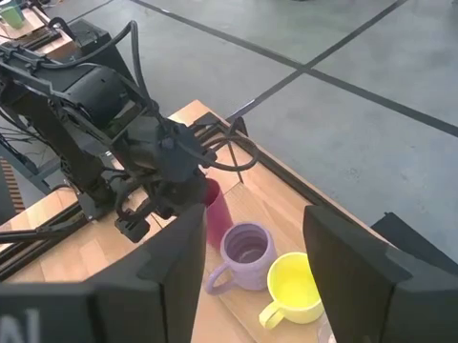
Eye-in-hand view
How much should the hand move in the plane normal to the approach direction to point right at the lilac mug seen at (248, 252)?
right 0.023 m / down 0.268 m
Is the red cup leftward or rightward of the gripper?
left
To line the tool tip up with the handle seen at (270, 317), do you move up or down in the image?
down
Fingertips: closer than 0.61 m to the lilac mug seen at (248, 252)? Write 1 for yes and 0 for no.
1
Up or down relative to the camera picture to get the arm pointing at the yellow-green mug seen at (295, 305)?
down
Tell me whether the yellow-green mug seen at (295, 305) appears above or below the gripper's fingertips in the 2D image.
below
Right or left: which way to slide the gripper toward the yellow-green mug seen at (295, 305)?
right
